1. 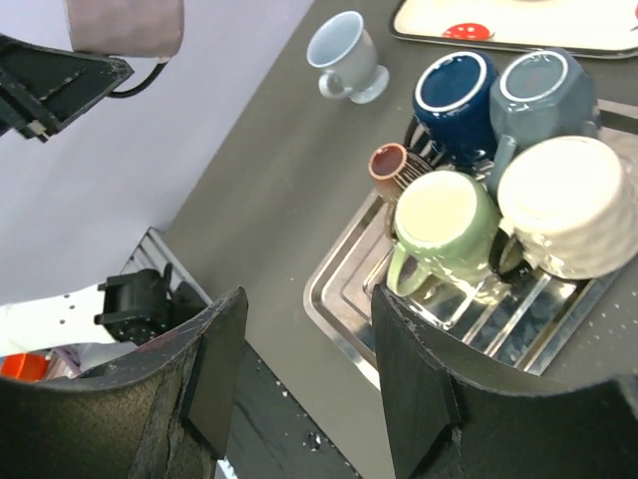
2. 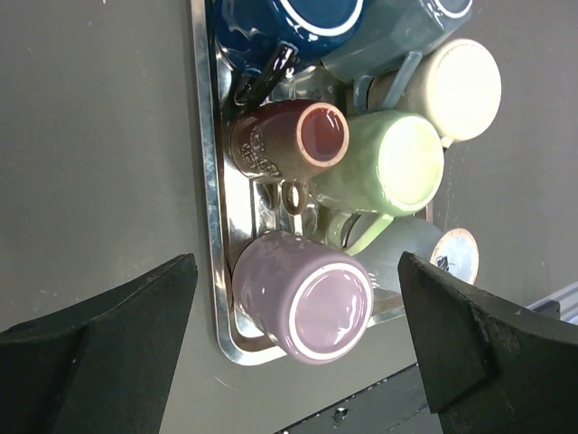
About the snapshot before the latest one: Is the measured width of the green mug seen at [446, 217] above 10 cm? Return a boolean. False
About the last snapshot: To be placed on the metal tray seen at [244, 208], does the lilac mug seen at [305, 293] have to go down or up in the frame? Up
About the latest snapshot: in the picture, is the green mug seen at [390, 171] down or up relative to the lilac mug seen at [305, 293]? Up
